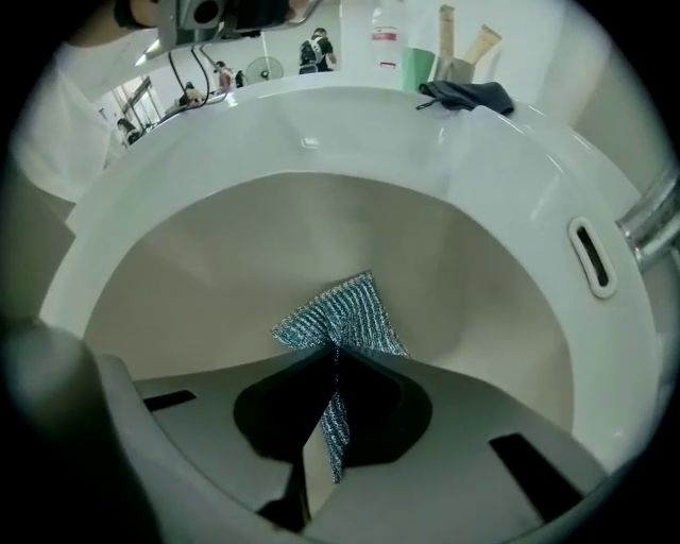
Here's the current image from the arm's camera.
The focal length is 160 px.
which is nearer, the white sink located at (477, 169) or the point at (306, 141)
The white sink located at (477, 169)
